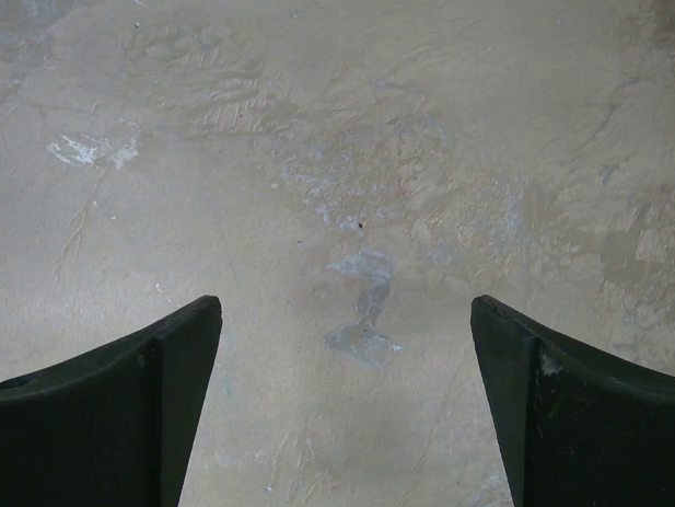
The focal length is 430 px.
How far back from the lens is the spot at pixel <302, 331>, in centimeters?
22 cm.

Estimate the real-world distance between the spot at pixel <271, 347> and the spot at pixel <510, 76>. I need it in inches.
I'd say 7 in.

